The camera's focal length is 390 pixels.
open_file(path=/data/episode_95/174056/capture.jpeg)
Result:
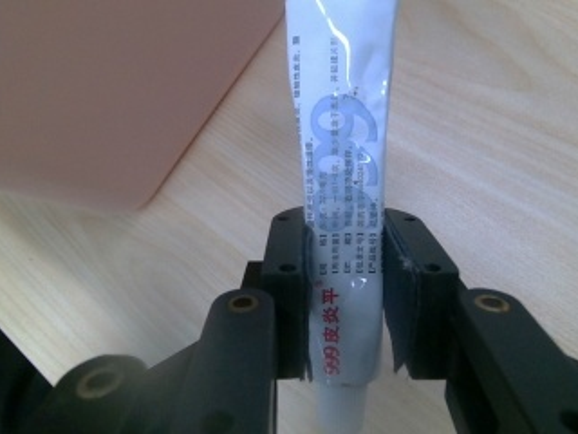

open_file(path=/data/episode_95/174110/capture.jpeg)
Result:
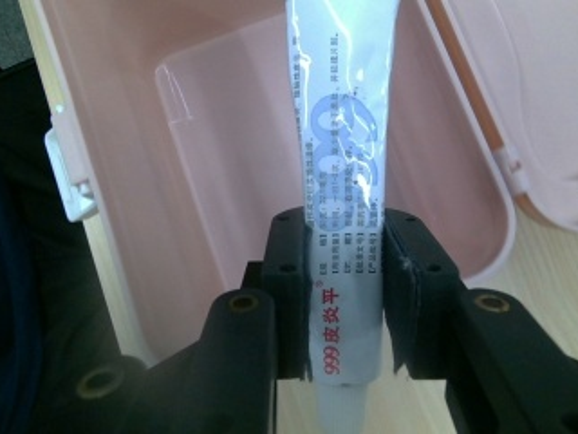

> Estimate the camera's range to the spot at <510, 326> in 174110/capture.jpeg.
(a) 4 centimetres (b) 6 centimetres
(b)
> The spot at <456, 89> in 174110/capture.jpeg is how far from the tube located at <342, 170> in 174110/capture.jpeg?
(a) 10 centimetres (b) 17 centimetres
(a)
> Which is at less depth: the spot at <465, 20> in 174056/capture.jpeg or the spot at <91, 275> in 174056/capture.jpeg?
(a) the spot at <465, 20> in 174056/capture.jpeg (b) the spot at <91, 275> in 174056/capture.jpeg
(a)
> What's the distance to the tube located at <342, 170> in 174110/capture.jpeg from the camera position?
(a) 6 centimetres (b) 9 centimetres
(b)
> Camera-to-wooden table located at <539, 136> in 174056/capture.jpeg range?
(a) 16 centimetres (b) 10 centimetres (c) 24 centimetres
(a)
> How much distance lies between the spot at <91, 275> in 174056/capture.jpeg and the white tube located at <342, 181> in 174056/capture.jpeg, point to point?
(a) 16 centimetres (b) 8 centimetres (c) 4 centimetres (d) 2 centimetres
(a)
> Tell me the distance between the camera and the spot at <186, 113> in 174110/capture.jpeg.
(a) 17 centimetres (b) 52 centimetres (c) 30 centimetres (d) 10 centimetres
(c)
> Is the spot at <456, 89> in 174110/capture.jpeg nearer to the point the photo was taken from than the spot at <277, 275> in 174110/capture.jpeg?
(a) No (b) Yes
(a)
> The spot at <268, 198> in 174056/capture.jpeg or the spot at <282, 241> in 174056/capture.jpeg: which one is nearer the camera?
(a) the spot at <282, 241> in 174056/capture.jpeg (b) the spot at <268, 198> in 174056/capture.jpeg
(a)
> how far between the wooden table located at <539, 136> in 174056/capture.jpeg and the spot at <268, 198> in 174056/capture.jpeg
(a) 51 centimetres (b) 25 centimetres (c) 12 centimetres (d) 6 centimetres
(c)
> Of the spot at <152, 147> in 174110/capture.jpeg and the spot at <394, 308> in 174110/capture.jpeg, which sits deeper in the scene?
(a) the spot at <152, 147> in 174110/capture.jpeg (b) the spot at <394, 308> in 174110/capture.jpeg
(a)
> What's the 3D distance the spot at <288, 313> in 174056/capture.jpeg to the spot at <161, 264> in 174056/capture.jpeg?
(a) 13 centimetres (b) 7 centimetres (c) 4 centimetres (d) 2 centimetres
(a)
